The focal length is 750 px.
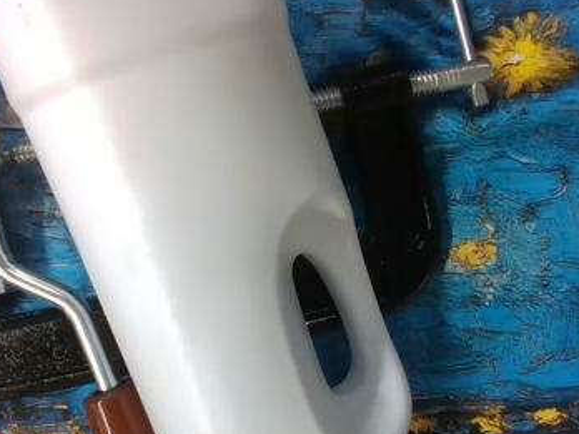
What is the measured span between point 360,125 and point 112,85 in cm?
16.6

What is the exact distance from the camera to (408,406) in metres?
0.36

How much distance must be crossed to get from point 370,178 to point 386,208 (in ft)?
0.06

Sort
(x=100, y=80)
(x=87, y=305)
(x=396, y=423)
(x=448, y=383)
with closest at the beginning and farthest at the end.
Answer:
(x=100, y=80), (x=396, y=423), (x=87, y=305), (x=448, y=383)

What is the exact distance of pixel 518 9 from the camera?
42.3 centimetres

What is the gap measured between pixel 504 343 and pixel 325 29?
0.20 m

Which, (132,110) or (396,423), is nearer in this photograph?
(132,110)

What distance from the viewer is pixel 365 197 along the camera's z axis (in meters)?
0.41

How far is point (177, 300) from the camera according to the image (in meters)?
0.30

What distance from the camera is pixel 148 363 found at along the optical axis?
31.0 cm

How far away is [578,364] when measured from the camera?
418 millimetres

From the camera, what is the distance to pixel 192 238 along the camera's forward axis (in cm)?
29.6

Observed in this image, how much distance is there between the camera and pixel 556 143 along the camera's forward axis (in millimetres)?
421

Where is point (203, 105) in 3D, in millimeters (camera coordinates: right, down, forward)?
(-33, -43, 292)

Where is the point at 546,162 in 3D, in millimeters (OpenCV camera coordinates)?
(144, -31, 421)

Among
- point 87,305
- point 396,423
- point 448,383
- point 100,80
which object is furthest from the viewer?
point 448,383

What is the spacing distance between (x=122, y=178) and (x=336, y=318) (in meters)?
0.16

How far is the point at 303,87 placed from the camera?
32.3 cm

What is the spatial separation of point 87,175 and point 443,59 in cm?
22.0

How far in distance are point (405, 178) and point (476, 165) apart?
4.3 centimetres

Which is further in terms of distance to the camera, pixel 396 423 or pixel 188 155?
pixel 396 423

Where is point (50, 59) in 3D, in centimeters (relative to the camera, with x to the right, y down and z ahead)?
(-8.8, -5.8, 28.3)

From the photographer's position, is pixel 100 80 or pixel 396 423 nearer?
pixel 100 80
